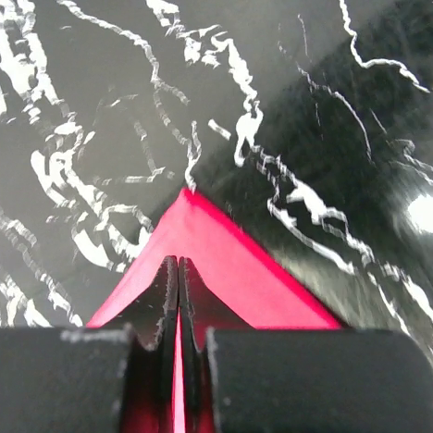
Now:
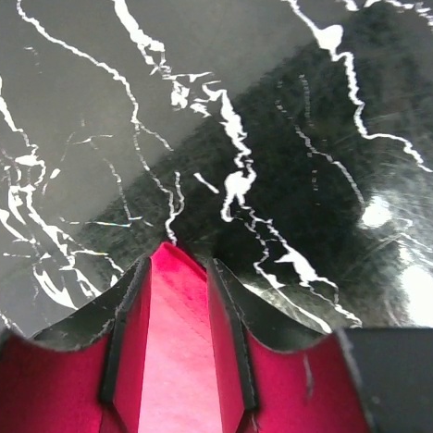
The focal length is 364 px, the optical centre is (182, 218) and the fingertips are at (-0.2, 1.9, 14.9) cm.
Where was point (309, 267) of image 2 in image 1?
[318, 199]
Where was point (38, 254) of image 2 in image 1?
[77, 215]
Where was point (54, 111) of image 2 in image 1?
[87, 80]
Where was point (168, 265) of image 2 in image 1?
[189, 210]
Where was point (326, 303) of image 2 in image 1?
[336, 235]
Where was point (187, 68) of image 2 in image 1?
[197, 24]
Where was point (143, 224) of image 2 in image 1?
[166, 174]
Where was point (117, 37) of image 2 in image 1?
[136, 6]
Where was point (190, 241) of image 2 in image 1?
[208, 186]
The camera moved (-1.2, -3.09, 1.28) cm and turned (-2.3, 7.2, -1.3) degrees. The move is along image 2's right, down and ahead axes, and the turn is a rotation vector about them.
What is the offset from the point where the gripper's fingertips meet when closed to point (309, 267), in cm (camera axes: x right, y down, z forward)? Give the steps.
In image 1: (318, 199)
Lens distortion: small
Corrected for the turn = (318, 199) rotated by (2.3, -7.2, 1.3) degrees = (269, 188)
Disparity in y = 188 - 267 = -79 px
Pixels from centre = 188 - 218 = -30 px
Depth = (focal length * move down - pixels from centre * move ahead) / disparity = (364 * (-3.09) - (-30) * 1.28) / (-79) = (-1124.76 - (-38.4)) / (-79) = -1086.36 / (-79) = 13.8 cm
Right of the camera = (x - centre x) * depth / focal length = (309 - 182) * 13.8 / 364 = 4.8 cm
Down from the camera = (y - centre y) * depth / focal length = (267 - 218) * 13.8 / 364 = 1.9 cm
From the fingertips = (right, down, depth) - fingertips = (4.8, 1.9, 13.8) - (-0.2, 1.9, 14.9) = (5.0, 0.0, -1.1) cm
Is that point where the fingertips would close? maybe
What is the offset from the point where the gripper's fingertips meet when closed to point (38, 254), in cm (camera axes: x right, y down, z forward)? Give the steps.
In image 1: (77, 215)
Lens distortion: small
Corrected for the turn = (77, 215) rotated by (2.3, -7.2, 1.3) degrees = (25, 197)
Disparity in y = 197 - 254 = -57 px
Pixels from centre = 197 - 218 = -21 px
Depth = (focal length * move down - pixels from centre * move ahead) / disparity = (364 * (-3.09) - (-21) * 1.28) / (-57) = (-1124.76 - (-26.88)) / (-57) = -1097.88 / (-57) = 19.3 cm
Right of the camera = (x - centre x) * depth / focal length = (38 - 182) * 19.3 / 364 = -7.6 cm
Down from the camera = (y - centre y) * depth / focal length = (254 - 218) * 19.3 / 364 = 1.9 cm
From the fingertips = (right, down, depth) - fingertips = (-7.6, 1.9, 19.3) - (-0.2, 1.9, 14.9) = (-7.4, 0.0, 4.4) cm
Is that point where the fingertips would close? no
